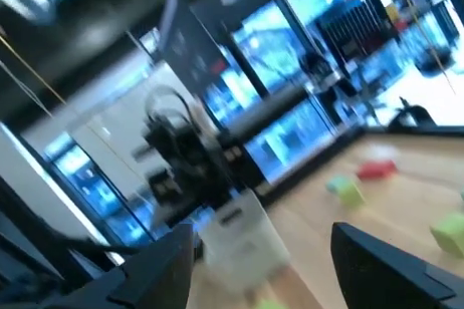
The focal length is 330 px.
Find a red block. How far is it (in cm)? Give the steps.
Location: (375, 170)
Opposite edges: (357, 171), (395, 168)
Apparent size = √((395 − 357)² + (171 − 168)²) = 38 px
True size ≈ 6.5 cm
Distance from the camera = focal length × true size / apparent size = 330 × 6.5 / 38 = 56.4 cm
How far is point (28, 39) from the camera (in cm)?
296.3
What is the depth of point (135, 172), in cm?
325.9
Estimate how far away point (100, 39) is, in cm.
305.2
